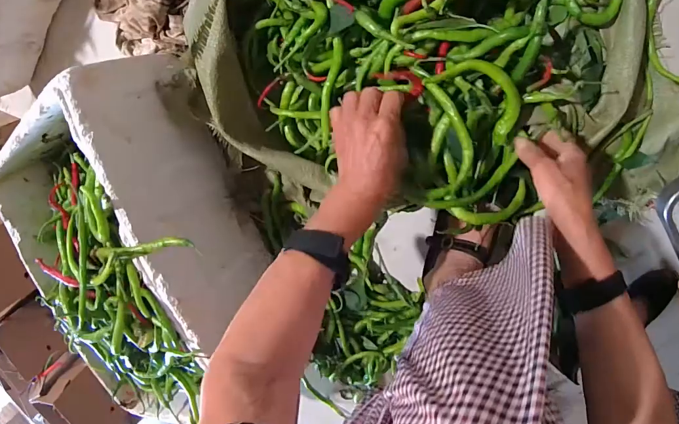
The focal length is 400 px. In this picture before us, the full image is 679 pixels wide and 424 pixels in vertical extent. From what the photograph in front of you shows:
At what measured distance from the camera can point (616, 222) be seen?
1.599 feet

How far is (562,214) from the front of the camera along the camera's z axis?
31.9 cm

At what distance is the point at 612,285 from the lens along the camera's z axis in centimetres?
28.9

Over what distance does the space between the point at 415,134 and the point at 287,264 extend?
215 millimetres

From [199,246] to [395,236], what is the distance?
0.29 m

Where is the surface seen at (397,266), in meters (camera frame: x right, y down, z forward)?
(0.091, 0.087, 0.628)

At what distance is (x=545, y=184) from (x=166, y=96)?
1.654 feet

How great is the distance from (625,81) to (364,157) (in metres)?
0.32

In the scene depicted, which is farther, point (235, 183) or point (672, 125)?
point (235, 183)

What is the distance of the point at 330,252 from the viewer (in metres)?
0.37

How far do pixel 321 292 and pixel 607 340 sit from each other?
0.26 m

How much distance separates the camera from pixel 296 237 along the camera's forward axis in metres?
0.39

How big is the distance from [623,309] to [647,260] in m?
0.31

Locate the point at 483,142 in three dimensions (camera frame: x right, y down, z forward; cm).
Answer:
(17.0, -8.1, 44.9)

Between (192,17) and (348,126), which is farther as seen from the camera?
(192,17)

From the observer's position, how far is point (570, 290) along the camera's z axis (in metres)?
0.33

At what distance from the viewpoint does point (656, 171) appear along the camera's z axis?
0.42 meters

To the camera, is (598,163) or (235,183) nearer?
(598,163)

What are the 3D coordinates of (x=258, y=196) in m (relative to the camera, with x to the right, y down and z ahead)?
(-0.135, -0.025, 0.655)

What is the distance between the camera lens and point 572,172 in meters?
0.33

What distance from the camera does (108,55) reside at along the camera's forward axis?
2.038 ft
